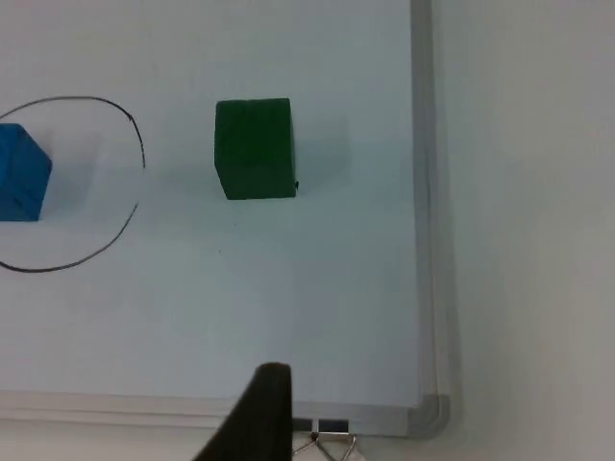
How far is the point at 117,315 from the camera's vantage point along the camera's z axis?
0.378 metres

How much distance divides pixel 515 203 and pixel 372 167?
3.88 inches

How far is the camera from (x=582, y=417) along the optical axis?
0.337 metres

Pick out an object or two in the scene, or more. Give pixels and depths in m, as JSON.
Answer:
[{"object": "binder clip", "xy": [328, 439], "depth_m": 0.340}, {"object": "green cube", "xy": [256, 149], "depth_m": 0.361}]

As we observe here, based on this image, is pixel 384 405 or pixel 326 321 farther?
pixel 326 321

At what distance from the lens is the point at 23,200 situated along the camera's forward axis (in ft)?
1.287

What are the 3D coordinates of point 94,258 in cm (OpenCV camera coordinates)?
(-14.2, 0.8, 39.6)

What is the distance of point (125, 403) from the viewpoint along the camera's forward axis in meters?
0.354

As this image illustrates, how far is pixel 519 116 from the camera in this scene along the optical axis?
1.386 feet

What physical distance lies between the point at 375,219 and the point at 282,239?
0.208 feet

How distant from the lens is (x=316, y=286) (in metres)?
0.375

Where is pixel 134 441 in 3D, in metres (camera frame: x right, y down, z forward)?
(-0.102, 0.115, 0.350)

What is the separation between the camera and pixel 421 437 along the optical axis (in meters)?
0.339

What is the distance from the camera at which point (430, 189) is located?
1.316ft

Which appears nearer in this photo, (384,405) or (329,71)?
(384,405)

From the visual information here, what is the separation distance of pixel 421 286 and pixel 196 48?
26.0cm

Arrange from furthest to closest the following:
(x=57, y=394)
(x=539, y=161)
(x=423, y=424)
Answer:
(x=539, y=161) > (x=57, y=394) > (x=423, y=424)

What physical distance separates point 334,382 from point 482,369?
3.50 inches
